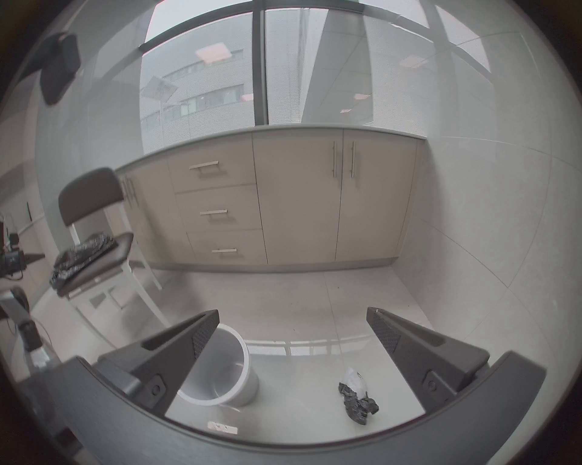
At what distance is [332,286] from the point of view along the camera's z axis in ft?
2.762

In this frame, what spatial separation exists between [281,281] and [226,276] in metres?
0.364

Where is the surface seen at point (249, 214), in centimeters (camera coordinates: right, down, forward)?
(-19.8, -8.5, 73.6)

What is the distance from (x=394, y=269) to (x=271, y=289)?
0.786 metres

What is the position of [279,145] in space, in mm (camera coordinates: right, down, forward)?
(-50, -355, 591)

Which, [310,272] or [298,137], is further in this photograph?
[310,272]

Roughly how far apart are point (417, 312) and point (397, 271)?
0.985 ft

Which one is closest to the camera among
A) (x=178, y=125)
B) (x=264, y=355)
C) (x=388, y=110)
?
(x=264, y=355)

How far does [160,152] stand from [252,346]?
0.988 meters

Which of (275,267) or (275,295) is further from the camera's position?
(275,267)

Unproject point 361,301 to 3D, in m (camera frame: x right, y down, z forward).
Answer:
(0.357, 0.354, 0.728)

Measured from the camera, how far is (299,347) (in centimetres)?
54.8

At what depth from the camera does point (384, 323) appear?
72 millimetres

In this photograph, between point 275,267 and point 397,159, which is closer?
point 397,159

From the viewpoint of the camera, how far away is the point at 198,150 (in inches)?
23.20

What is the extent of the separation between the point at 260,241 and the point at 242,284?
305mm

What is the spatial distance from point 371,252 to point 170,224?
3.807 ft

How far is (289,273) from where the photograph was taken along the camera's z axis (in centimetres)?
96.0

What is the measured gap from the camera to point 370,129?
21.35 inches

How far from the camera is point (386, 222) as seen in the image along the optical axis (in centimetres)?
74.5

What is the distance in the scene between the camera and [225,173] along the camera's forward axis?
64.2 cm

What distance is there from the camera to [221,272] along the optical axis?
38.52 inches

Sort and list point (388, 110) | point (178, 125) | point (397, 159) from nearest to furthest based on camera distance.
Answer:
point (397, 159), point (388, 110), point (178, 125)
